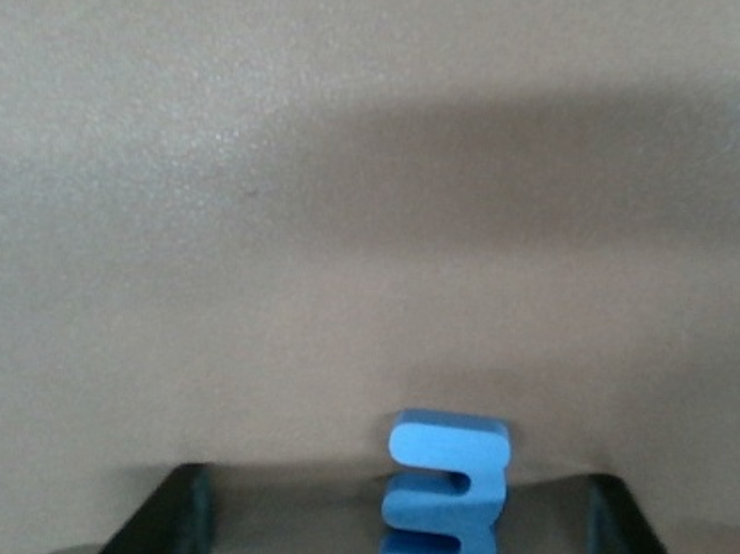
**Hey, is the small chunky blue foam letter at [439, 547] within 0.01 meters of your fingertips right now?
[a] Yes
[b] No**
b

